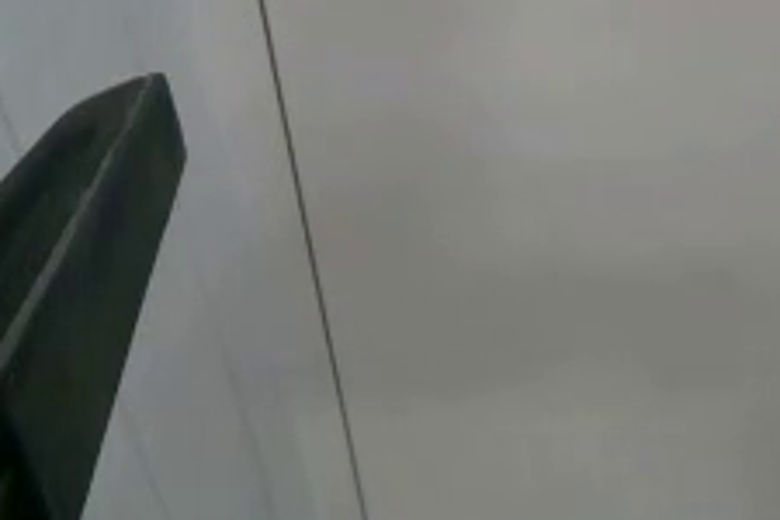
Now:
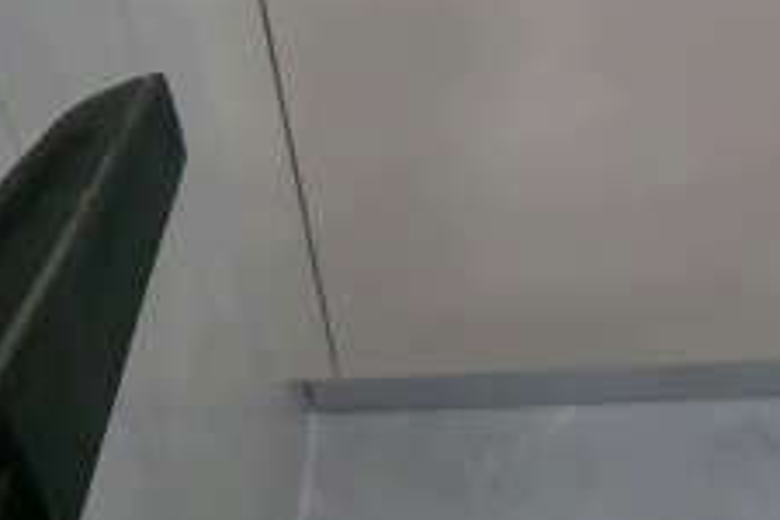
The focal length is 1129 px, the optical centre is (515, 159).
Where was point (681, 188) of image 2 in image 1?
[652, 454]
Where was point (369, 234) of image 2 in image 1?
[402, 485]
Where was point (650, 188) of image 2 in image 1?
[627, 455]
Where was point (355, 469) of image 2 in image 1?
out of view
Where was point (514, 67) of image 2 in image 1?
[519, 382]
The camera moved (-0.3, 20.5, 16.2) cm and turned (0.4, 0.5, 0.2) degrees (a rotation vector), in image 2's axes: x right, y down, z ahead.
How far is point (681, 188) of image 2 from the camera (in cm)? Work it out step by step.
In image 1: (652, 454)
Lens distortion: small
With the camera's turn undone = (652, 454) rotated by (-0.4, -0.5, -0.2) degrees = (643, 462)
Disparity in y = 462 - 188 = 274 px
Pixels from centre = 462 - 159 = 303 px
Depth = (focal length * move down - pixels from centre * move ahead) / disparity = (1129 * 20.5 - 303 * 16.2) / 274 = (23144.5 - 4908.6) / 274 = 18235.9 / 274 = 66.6 cm
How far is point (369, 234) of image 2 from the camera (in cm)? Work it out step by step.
In image 1: (402, 485)
Lens distortion: small
With the camera's turn undone = (402, 485) rotated by (-0.4, -0.5, -0.2) degrees = (393, 494)
Disparity in y = 494 - 234 = 260 px
Pixels from centre = 494 - 159 = 335 px
Depth = (focal length * move down - pixels from centre * move ahead) / disparity = (1129 * 20.5 - 335 * 16.2) / 260 = (23144.5 - 5427) / 260 = 17717.5 / 260 = 68.1 cm
